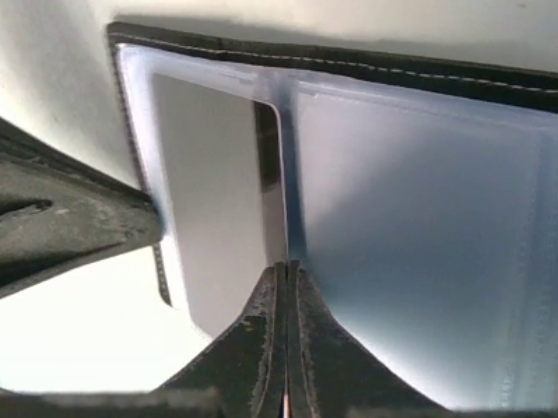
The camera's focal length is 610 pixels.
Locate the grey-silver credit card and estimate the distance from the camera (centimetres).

206,196, 17.6 cm

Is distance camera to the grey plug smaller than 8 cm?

I can't spot any grey plug.

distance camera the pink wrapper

I can't spot any pink wrapper.

